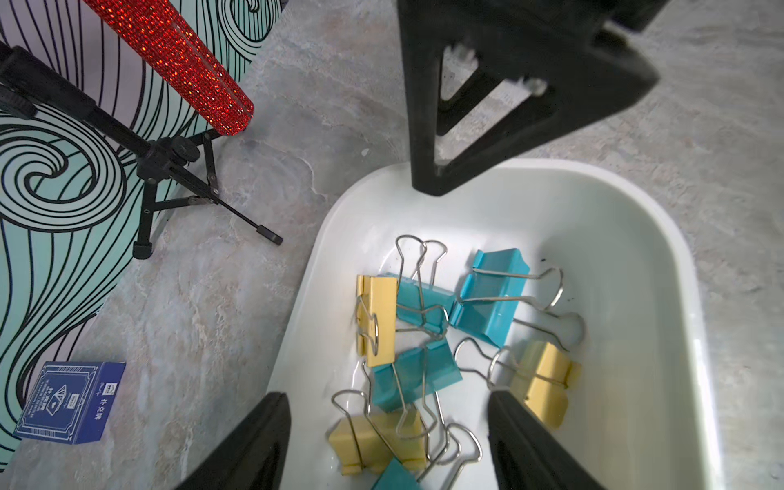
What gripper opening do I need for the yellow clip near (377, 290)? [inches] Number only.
1.0
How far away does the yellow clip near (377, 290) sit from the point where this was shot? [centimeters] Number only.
17.7
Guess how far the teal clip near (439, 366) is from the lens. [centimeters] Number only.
16.1
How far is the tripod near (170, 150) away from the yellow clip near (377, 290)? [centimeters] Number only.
22.7
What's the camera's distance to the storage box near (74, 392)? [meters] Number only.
0.244
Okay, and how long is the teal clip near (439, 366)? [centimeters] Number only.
5.3
